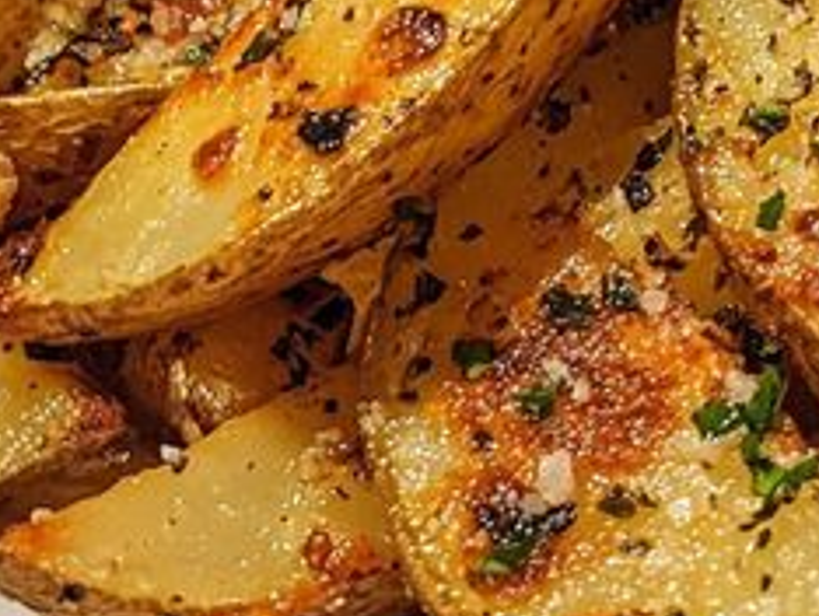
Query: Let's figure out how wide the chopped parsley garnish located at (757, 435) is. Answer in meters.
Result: Roughly 0.008 m
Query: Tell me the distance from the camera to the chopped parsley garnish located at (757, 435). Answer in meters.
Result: Roughly 0.391 m
